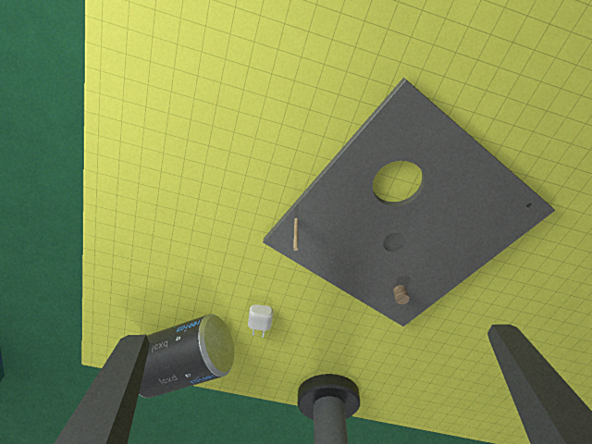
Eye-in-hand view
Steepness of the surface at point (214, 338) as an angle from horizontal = 90°
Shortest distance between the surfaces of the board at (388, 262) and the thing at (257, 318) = 3 inches
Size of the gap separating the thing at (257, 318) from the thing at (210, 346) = 1 inch
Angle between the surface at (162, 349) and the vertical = 24°
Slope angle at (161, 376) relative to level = 18°
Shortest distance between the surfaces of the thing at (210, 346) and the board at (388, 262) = 5 inches
